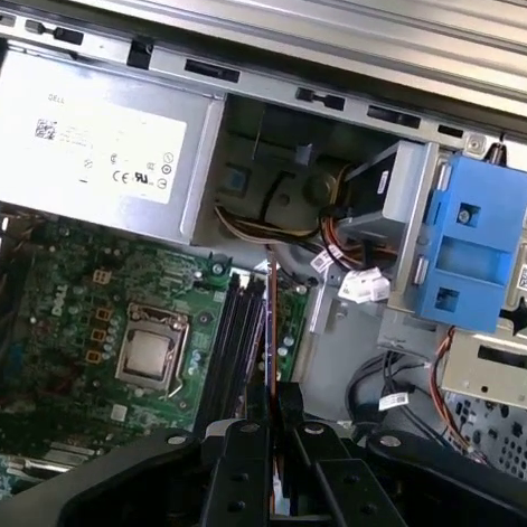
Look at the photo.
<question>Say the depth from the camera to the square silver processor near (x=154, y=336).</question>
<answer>~366 mm</answer>
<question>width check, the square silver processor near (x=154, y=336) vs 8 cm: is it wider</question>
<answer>no</answer>
